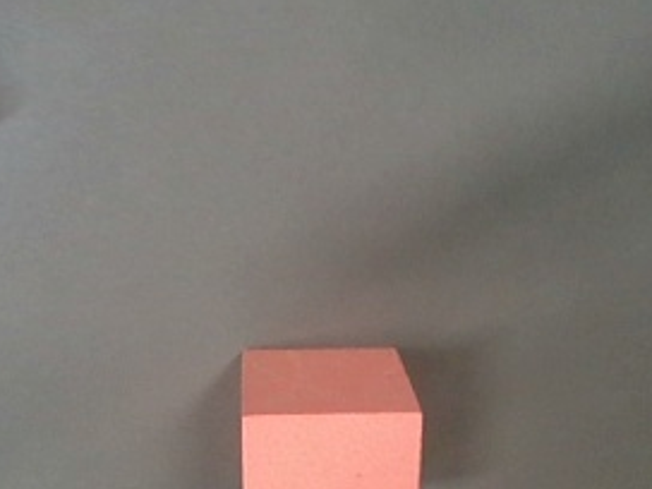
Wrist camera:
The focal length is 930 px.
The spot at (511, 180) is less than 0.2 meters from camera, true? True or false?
false
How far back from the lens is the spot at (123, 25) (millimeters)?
around 330 millimeters
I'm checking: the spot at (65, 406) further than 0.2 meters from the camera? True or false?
true
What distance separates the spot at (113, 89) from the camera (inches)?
around 13.2 inches
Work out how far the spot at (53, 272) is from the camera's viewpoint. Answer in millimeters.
around 348 millimeters
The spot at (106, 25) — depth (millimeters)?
around 330 millimeters
